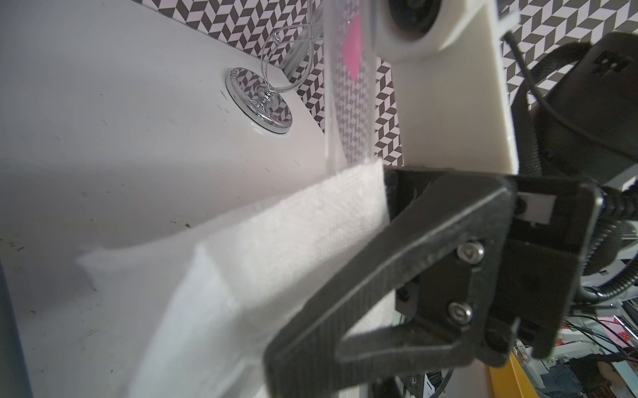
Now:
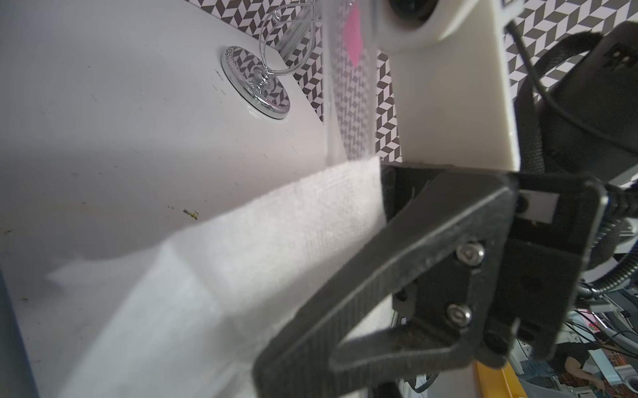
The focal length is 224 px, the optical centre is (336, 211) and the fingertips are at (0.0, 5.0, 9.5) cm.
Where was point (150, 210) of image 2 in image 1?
[152, 224]
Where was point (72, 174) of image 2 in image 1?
[80, 193]
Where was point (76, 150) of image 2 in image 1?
[83, 170]
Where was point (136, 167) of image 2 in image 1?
[140, 184]
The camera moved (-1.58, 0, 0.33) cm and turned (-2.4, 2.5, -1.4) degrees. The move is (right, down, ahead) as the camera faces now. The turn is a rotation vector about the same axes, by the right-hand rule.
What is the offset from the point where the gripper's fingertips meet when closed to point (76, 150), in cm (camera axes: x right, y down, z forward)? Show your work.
Same point in image 1: (83, 170)
Lens distortion: small, but non-square pixels can throw off triangulation
Depth ≈ 19.2 cm
Right of the camera ≈ -22.4 cm
Down from the camera ≈ -5.0 cm
From the fingertips = (right, down, depth) - fingertips = (-22.4, -5.0, 19.2) - (0.0, 5.0, 9.5) = (-22.4, -10.0, 9.7) cm
Is that point where the fingertips would close? no
